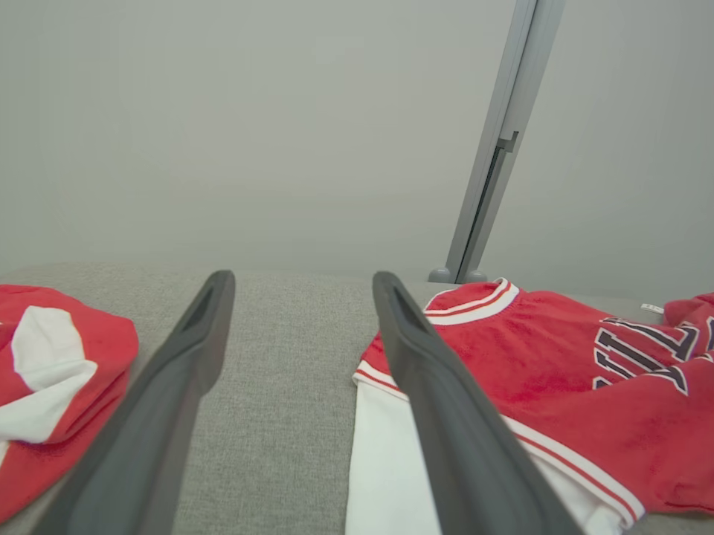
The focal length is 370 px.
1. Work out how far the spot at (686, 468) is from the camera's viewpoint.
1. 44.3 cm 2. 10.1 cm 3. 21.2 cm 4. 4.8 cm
3. 21.2 cm
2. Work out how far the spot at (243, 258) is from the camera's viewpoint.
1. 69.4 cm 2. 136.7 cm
1. 69.4 cm
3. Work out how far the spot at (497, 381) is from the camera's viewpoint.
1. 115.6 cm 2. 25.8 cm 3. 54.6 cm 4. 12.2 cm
2. 25.8 cm
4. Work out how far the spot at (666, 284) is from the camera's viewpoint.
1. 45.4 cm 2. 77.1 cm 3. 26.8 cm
2. 77.1 cm
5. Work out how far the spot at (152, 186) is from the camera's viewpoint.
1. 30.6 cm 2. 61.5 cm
2. 61.5 cm
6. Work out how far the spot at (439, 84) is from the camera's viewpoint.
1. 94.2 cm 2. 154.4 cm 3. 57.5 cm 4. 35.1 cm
3. 57.5 cm
